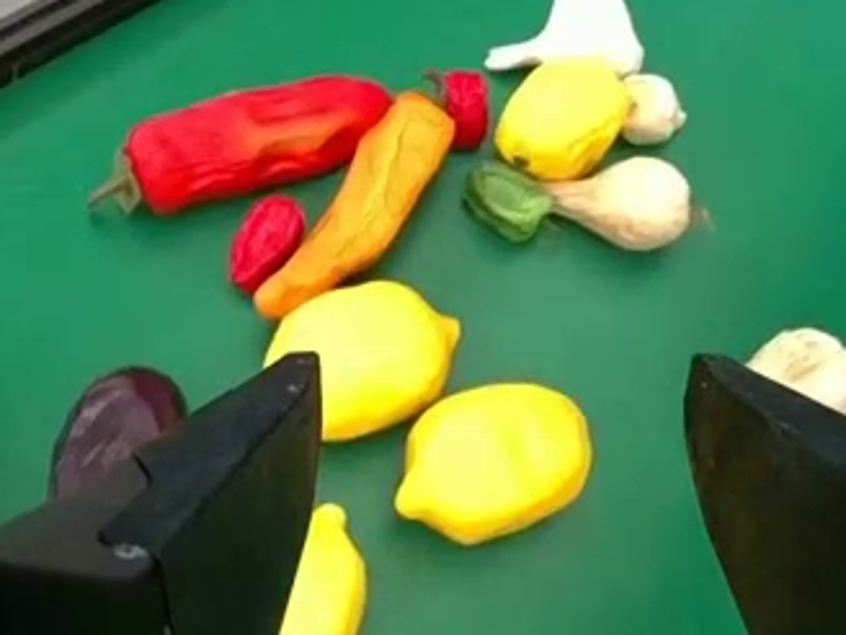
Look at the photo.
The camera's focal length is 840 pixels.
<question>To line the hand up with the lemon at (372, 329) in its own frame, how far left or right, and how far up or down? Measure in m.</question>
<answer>0.022 to the left, 0.065 down</answer>
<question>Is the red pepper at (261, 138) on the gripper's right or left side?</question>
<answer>left</answer>
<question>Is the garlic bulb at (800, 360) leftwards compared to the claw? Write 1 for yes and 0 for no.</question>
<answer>0</answer>
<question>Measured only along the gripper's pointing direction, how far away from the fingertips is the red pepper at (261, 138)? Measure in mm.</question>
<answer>235</answer>
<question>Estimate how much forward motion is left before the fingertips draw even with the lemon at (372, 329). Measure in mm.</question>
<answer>159</answer>
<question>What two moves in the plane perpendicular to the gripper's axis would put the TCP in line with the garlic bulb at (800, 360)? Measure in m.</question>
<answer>0.141 to the right, 0.093 down</answer>
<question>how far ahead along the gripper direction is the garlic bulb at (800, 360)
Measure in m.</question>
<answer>0.190</answer>
